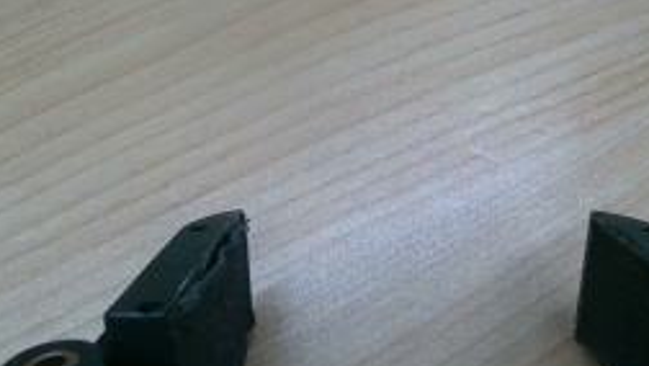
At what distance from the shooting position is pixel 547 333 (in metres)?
0.10

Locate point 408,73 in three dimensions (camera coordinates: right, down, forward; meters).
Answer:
(0.021, -0.027, 0.139)

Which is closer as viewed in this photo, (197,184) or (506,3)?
(197,184)

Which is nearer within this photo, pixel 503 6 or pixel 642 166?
pixel 642 166

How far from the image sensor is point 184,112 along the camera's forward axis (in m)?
0.14

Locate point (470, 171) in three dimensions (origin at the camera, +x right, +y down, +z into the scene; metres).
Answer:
(0.032, -0.003, 0.122)

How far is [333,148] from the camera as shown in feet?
0.42

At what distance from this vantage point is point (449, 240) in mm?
113

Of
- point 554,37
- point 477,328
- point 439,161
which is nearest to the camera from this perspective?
point 477,328

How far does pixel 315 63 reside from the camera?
5.61 inches

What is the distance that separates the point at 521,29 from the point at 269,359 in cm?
10.5

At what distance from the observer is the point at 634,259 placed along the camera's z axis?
0.238 ft

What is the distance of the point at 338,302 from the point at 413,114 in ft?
0.16

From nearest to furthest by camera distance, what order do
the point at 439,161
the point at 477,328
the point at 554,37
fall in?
the point at 477,328
the point at 439,161
the point at 554,37

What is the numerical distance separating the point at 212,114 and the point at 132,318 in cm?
7.9

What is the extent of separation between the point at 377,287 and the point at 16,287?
0.233ft

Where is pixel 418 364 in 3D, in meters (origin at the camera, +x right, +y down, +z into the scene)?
(0.017, 0.033, 0.099)

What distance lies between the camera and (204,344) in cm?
7.2

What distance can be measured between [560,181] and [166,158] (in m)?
0.09

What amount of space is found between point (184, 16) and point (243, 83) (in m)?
0.03

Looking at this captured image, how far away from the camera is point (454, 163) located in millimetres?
123

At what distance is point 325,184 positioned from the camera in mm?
122

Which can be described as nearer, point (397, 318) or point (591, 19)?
point (397, 318)
